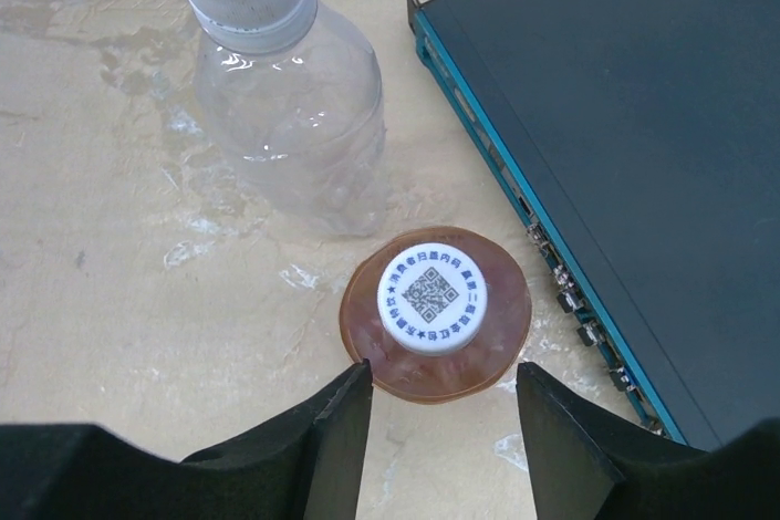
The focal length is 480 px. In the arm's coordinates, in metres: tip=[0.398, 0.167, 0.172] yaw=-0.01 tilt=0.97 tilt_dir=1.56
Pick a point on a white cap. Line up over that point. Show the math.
White cap: at (432, 284)
Going straight down, the gripper lands at: (444, 378)
Gap right in the image ≈ -0.004 m
Gap up in the image ≈ 0.026 m
Image right, in the arm's axes = (cos(yaw), sin(yaw)) = (cos(-0.01), sin(-0.01)) = (1.000, -0.010)
Image up, in the arm's axes = (-sin(yaw), cos(yaw)) = (0.010, 1.000)
Move = gap right × image right + gap up × image up = -0.004 × (1.000, -0.010) + 0.026 × (0.010, 1.000) = (-0.004, 0.026) m
Target = tip + move = (0.398, 0.167) + (-0.004, 0.026) = (0.394, 0.193) m
Length of the move = √((-0.004)² + 0.026²) = 0.026 m
Lined up before the move (within 0.02 m)? 0.026 ≥ 0.02, so no
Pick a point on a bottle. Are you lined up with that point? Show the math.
Bottle: at (289, 76)
Going straight down, the gripper lands at: (444, 378)
Gap right in the image ≈ -0.046 m
Gap up in the image ≈ 0.086 m
Image right, in the arm's axes = (cos(yaw), sin(yaw)) = (cos(-0.01), sin(-0.01)) = (1.000, -0.010)
Image up, in the arm's axes = (-sin(yaw), cos(yaw)) = (0.010, 1.000)
Move = gap right × image right + gap up × image up = -0.046 × (1.000, -0.010) + 0.086 × (0.010, 1.000) = (-0.045, 0.086) m
Target = tip + move = (0.398, 0.167) + (-0.045, 0.086) = (0.353, 0.253) m
Length of the move = √((-0.045)² + 0.086²) = 0.097 m
Lined up (within 0.02 m)? 0.097 ≥ 0.02, so no
